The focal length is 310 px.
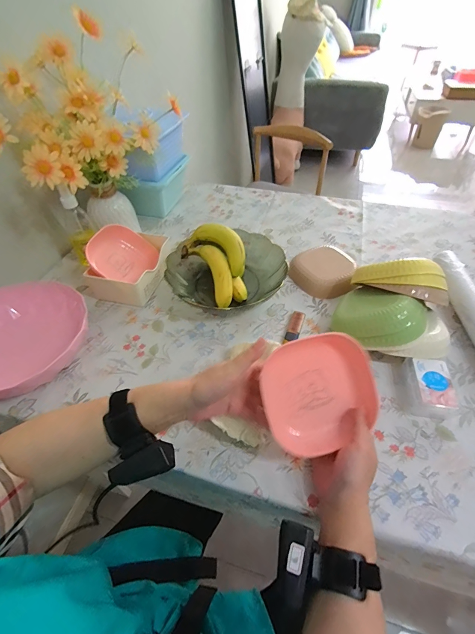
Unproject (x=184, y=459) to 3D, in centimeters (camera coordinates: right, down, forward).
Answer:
(-7.3, 19.4, 42.9)

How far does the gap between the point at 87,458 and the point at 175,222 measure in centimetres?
64.5

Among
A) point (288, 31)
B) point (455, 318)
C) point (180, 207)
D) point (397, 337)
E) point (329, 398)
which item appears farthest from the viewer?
point (288, 31)

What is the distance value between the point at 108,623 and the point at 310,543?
19.8 cm

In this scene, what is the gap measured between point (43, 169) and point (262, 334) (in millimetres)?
442

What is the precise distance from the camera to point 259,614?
48.7 cm

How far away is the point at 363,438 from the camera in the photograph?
1.226ft

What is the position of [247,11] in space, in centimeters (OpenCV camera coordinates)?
(4.7, -147.7, 151.6)

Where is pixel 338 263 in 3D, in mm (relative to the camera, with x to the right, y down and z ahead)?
(209, -112, 651)

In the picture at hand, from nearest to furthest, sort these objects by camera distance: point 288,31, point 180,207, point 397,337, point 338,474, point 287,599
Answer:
point 287,599, point 338,474, point 397,337, point 180,207, point 288,31

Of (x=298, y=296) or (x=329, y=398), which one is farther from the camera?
(x=298, y=296)

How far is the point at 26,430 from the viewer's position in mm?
344

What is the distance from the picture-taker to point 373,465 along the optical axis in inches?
14.39

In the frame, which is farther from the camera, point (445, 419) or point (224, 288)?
point (224, 288)

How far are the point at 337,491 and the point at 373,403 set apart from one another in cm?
11.7

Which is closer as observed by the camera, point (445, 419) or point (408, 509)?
point (408, 509)

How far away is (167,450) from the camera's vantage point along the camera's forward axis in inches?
14.08

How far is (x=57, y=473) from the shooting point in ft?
1.109

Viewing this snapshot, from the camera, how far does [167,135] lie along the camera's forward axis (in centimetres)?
73.1

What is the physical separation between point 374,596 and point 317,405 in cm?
19.0

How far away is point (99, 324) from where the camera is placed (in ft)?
1.973

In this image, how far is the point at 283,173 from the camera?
2.397 meters

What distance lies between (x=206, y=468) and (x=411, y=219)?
2.574 ft
